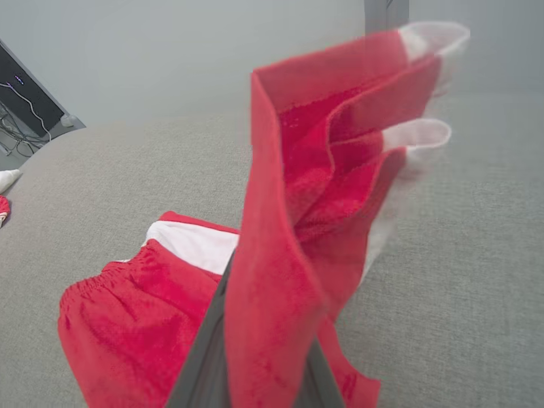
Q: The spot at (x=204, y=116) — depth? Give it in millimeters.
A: roughly 407 millimeters
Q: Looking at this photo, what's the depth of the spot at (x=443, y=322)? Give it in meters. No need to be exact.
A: roughly 0.16 meters
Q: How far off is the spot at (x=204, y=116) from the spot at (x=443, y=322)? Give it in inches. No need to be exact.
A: roughly 15 inches
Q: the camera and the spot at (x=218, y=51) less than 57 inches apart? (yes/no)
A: yes
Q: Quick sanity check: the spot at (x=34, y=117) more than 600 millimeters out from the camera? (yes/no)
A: yes
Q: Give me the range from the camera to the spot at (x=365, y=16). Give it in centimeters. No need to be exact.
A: roughly 48 centimeters
